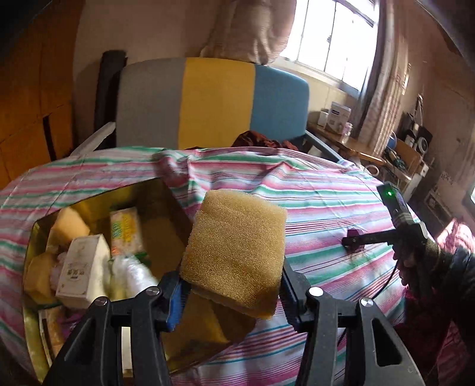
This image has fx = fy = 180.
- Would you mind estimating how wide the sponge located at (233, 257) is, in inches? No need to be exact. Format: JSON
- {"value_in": 2}
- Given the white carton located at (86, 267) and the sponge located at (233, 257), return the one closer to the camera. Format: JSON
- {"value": "sponge"}
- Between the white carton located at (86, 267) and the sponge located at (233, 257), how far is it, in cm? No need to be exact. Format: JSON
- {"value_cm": 18}
